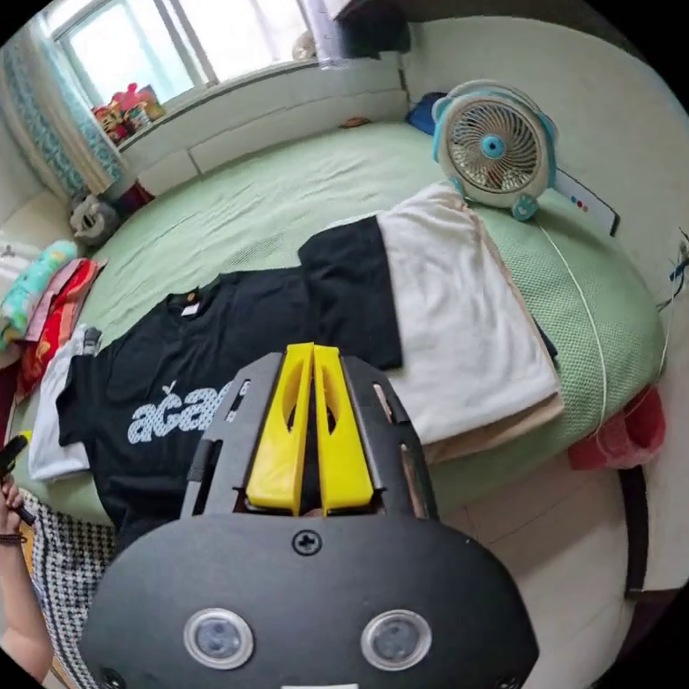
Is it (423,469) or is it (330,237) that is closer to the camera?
(423,469)

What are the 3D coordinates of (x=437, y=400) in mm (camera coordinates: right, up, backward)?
(76, -45, -192)

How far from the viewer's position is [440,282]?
243 mm

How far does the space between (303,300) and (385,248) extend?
0.146 m

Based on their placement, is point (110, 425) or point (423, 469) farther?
point (110, 425)

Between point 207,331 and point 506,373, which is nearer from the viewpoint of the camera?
point 506,373

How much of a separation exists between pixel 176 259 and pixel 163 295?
0.438 feet

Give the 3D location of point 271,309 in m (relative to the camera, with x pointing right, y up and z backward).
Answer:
(-0.110, 0.055, -0.361)

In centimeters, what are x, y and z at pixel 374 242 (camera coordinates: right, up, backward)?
(3.5, 11.4, -26.4)

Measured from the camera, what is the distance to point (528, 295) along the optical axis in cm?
31.0

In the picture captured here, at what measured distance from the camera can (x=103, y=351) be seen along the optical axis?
0.374m

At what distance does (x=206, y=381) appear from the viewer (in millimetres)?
322

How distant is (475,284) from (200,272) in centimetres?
49.8

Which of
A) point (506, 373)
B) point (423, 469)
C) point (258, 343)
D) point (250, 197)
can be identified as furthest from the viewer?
point (250, 197)

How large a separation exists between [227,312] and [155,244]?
537 mm

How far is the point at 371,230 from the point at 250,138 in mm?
1202

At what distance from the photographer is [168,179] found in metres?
0.915

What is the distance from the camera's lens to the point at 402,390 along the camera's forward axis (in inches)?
7.87

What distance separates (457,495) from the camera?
0.784 ft

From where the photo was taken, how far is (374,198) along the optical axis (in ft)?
1.608

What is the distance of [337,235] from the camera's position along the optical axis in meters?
0.280

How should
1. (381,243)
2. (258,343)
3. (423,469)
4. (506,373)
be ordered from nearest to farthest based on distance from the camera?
(423,469)
(506,373)
(381,243)
(258,343)

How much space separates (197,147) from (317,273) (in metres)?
1.271
